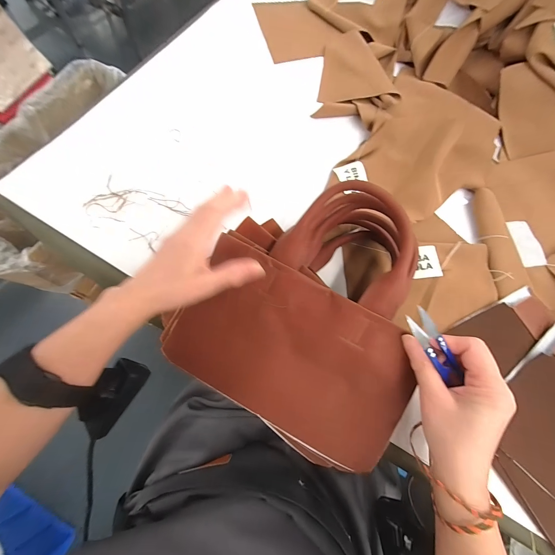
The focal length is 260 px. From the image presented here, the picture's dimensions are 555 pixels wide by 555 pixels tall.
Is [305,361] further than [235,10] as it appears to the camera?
No

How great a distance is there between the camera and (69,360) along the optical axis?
0.22m

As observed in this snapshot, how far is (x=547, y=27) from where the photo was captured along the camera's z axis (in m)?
0.34

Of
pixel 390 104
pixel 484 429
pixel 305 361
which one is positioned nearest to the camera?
pixel 484 429

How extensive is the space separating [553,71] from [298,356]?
51.3cm

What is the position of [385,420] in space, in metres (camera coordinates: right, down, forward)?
(0.110, 0.145, 0.260)

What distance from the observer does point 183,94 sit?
0.41 metres

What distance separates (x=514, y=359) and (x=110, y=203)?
53.0 cm

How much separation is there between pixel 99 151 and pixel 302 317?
36.5 centimetres

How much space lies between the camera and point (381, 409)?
0.26 metres

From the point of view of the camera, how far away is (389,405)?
0.852ft

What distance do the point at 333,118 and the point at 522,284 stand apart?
346mm

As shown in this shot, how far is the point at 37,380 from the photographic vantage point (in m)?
0.21

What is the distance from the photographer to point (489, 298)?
318mm

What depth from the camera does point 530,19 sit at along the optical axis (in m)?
0.34

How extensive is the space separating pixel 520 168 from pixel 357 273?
30.0cm

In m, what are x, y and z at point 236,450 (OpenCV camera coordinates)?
(-0.056, 0.238, 0.354)

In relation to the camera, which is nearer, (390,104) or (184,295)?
(184,295)

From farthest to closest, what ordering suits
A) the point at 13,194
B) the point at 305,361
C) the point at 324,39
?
the point at 324,39 → the point at 13,194 → the point at 305,361

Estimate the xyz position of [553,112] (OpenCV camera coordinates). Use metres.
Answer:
(0.388, -0.231, 0.361)

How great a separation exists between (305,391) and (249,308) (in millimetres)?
109

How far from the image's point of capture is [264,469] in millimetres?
335
